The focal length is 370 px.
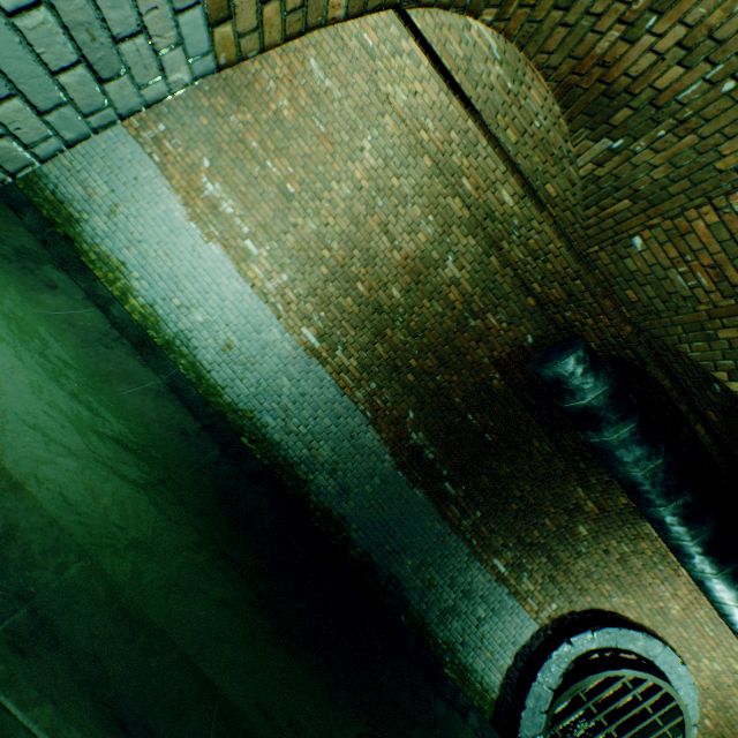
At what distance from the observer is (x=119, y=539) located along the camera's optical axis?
9.55 feet

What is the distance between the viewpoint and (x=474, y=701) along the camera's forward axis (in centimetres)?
612

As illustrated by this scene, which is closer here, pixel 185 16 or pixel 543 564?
pixel 185 16

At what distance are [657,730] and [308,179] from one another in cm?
1059

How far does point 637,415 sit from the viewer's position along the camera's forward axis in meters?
3.90

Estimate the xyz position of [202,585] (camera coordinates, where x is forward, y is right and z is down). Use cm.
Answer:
(341, -154, 200)

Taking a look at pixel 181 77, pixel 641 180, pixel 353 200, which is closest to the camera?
pixel 181 77

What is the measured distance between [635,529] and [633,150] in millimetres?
5721

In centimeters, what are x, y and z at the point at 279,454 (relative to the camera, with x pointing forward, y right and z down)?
(567, -137, 132)

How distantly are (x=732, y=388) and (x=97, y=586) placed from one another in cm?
497

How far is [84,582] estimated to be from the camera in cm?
216

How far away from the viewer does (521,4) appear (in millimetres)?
1735

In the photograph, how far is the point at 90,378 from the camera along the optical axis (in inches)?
164

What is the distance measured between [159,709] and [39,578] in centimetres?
93

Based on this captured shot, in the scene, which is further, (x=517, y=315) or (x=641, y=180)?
(x=517, y=315)

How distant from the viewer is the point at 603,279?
3758 millimetres

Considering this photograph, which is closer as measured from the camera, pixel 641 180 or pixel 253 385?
pixel 641 180

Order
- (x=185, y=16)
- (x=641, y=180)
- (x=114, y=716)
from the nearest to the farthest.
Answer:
(x=185, y=16) → (x=114, y=716) → (x=641, y=180)

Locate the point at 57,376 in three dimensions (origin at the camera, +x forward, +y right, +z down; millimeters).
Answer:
(3832, -3239, 78)

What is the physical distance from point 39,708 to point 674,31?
3.93 metres

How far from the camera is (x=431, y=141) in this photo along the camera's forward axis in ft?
13.7

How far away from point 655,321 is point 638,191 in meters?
1.35

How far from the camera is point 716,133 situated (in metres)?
2.28
